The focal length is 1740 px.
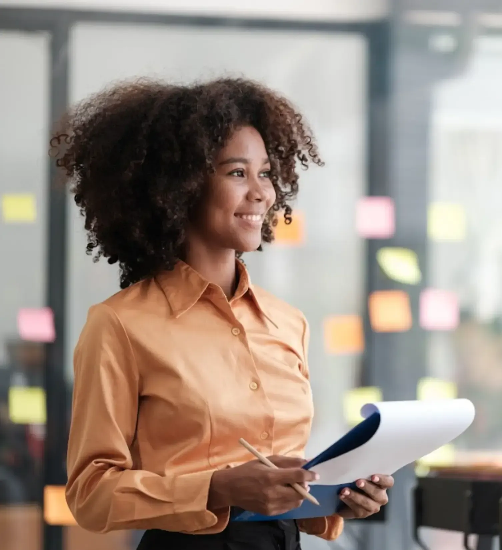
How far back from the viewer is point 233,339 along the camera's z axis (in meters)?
3.20

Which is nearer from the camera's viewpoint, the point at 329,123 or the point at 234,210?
the point at 234,210

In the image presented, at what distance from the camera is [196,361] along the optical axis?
3.06m

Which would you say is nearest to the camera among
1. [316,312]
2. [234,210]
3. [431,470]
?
[234,210]

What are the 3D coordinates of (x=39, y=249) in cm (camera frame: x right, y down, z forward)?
(-89, -11, 735)

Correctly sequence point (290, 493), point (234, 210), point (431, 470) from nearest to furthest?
point (290, 493) → point (234, 210) → point (431, 470)

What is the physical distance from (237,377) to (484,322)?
496cm

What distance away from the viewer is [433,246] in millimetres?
7820

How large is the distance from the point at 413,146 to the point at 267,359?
15.3 ft

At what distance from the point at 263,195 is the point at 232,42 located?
14.6 ft

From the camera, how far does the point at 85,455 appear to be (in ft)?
9.66

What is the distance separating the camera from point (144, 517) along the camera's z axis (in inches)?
111

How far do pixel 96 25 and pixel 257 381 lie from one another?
452 cm

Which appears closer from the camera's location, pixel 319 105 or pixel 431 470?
pixel 431 470

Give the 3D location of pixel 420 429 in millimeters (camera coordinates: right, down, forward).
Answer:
(273, 249, 2796)

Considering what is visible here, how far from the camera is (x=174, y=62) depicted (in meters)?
7.51

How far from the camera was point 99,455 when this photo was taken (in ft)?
9.66

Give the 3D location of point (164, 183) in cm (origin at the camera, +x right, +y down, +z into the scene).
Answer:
(-16, -17, 324)

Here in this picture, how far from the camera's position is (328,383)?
25.0ft

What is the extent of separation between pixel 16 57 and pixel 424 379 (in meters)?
2.28

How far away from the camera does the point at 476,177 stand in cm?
794

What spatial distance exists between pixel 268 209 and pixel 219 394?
0.62 metres

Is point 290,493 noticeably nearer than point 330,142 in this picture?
Yes
